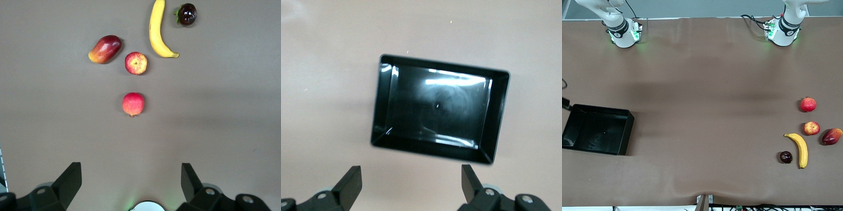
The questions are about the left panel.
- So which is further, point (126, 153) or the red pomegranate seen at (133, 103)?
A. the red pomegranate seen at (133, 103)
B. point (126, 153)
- B.
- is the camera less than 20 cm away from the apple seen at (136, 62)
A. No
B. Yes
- A.
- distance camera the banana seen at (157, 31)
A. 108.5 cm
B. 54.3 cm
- B.
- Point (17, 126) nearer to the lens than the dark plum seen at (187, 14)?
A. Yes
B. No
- B.
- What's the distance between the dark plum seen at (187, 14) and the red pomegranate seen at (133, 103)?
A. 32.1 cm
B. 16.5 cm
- A.
